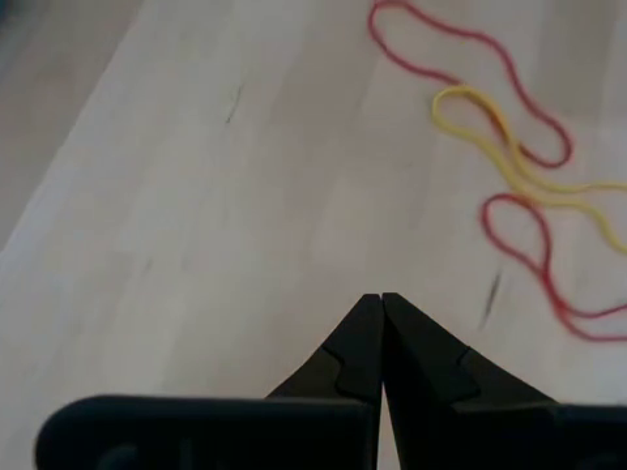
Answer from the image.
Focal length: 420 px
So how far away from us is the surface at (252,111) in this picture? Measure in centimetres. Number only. 23.9
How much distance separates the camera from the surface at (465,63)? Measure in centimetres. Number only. 26.0
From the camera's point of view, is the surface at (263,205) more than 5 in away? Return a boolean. true
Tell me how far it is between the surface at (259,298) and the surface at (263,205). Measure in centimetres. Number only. 4.9
